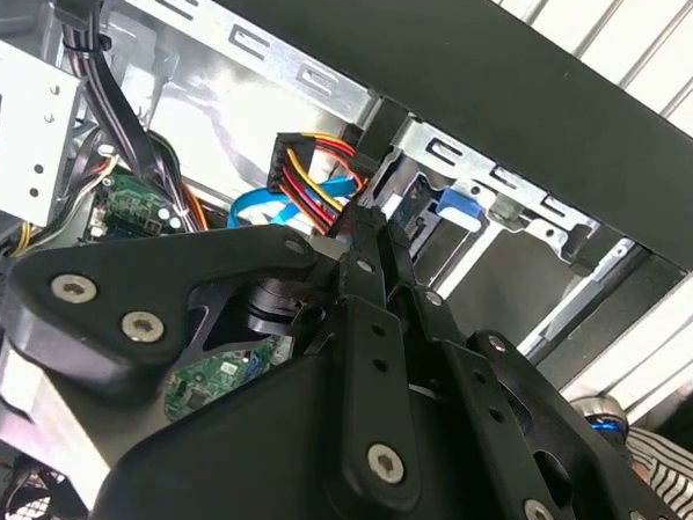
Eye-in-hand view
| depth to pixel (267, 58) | 136 millimeters |
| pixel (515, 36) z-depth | 130 millimeters |
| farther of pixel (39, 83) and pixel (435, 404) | pixel (39, 83) |
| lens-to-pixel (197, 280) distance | 85 millimeters |
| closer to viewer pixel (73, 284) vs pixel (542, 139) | pixel (73, 284) |
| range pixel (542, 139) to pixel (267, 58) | 88 millimeters |
